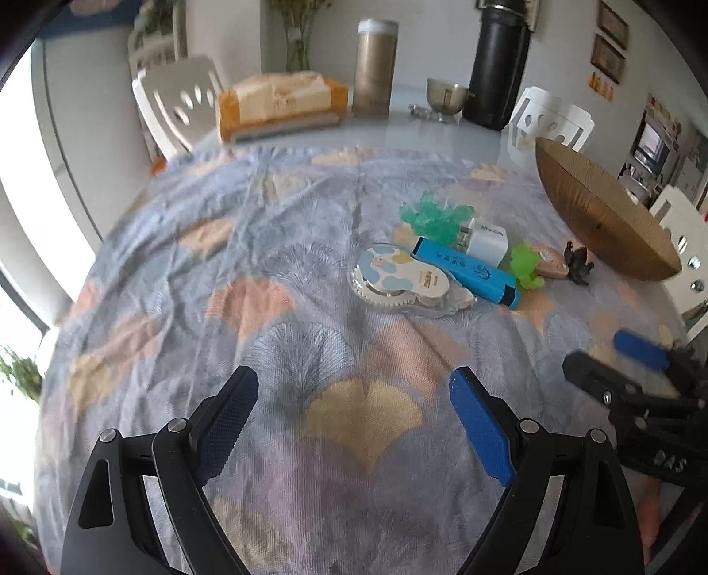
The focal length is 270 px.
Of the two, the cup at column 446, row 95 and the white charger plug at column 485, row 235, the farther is the cup.
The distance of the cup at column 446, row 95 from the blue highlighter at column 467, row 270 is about 53.5 cm.
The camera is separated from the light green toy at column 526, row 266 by 15.7 cm.
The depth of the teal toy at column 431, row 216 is 16.4 cm.
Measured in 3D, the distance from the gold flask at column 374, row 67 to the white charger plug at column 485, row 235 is 38.1 cm.
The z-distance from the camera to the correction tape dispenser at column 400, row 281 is 15.4 cm.
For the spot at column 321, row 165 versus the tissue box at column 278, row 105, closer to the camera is the spot at column 321, row 165.
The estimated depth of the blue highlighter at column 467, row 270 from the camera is 16.9 cm.
